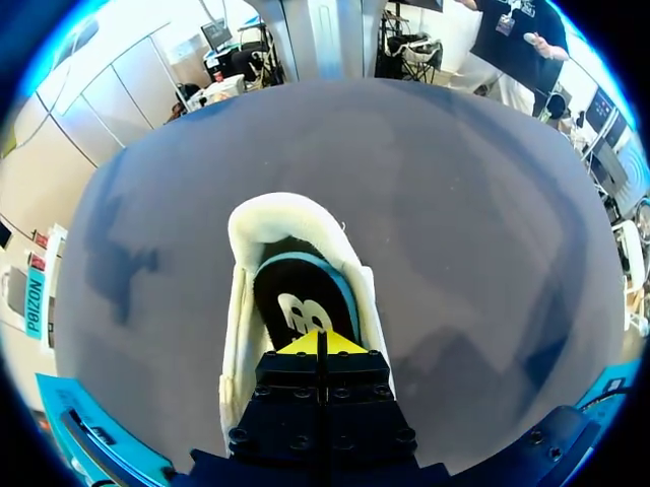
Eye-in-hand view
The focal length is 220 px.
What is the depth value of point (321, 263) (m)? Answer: 0.089
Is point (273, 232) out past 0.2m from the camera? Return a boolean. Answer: false
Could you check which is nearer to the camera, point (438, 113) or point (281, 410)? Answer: point (281, 410)
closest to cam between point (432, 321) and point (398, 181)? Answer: point (432, 321)
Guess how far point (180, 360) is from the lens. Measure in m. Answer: 0.166
